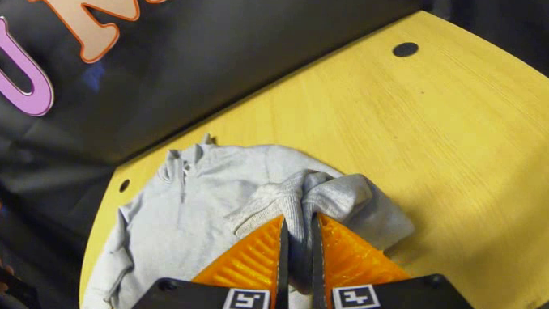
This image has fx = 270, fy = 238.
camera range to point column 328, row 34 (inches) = 20.9
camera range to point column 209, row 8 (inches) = 18.3
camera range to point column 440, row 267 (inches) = 8.4
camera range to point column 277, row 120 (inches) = 21.0
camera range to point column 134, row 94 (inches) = 23.5
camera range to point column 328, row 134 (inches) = 16.9
